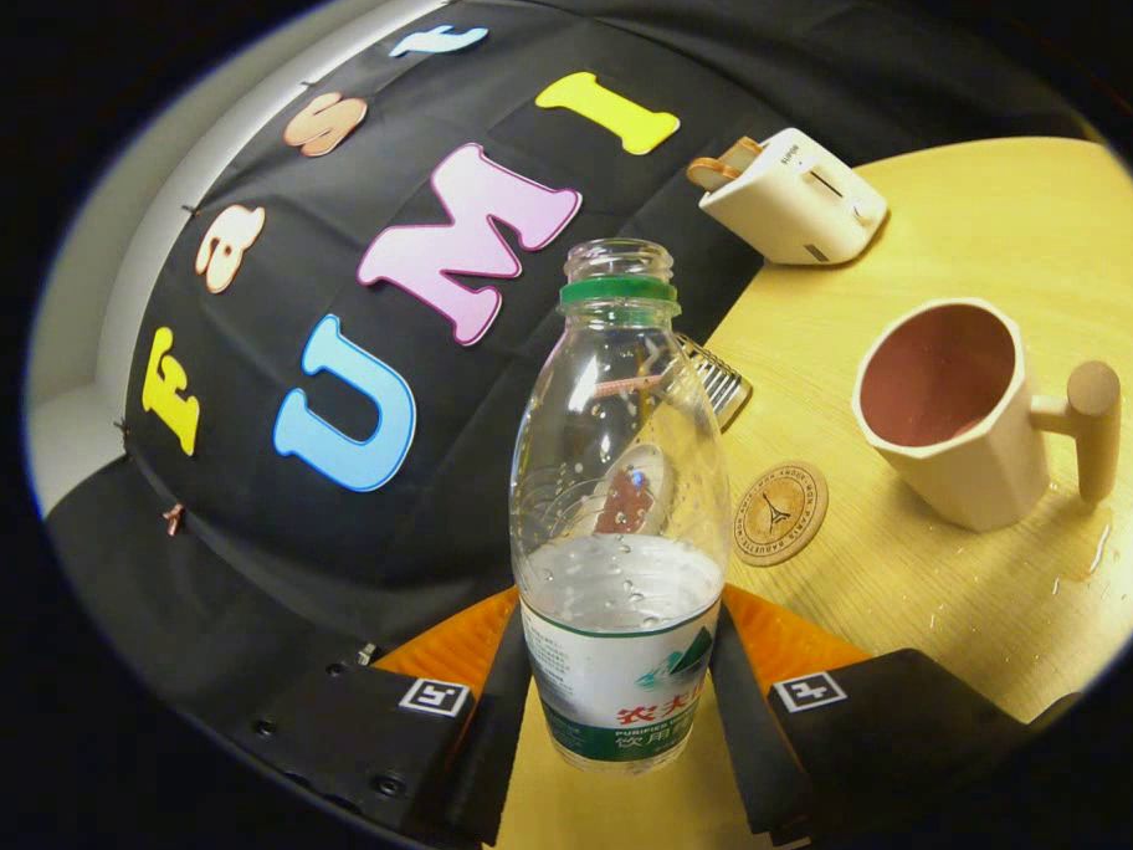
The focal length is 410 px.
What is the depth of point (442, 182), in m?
0.53
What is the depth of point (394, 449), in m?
0.65
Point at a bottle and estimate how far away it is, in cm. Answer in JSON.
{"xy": [616, 481], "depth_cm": 9.3}
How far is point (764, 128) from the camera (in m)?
0.58
